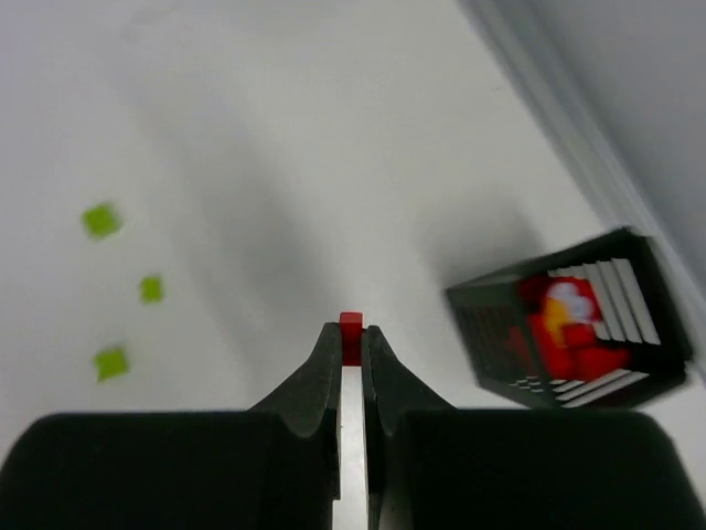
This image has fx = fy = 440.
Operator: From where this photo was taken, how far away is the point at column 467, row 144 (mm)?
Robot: 327 mm
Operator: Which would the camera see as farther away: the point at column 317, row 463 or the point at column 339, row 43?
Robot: the point at column 339, row 43
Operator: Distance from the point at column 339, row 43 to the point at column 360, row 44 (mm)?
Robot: 16 mm
